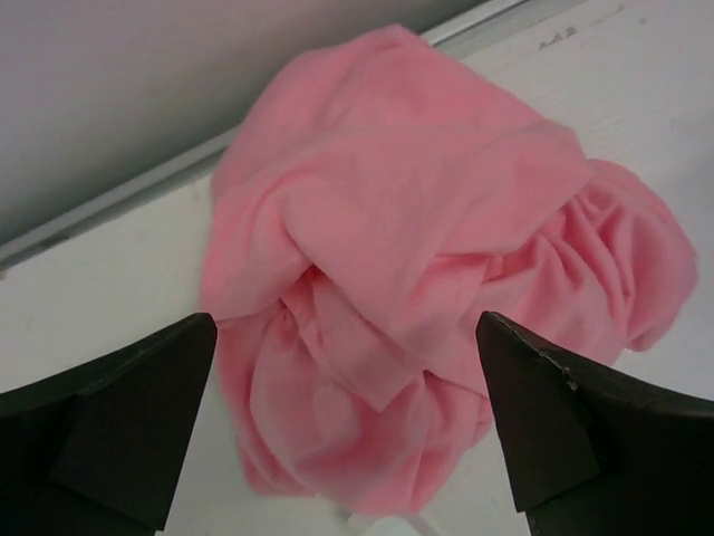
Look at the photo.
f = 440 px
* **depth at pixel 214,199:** 27.0 centimetres
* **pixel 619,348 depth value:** 23.5 centimetres
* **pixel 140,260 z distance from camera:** 28.0 centimetres
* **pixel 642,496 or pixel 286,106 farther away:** Pixel 286,106
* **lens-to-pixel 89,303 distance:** 28.2 centimetres
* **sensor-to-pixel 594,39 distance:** 25.5 centimetres
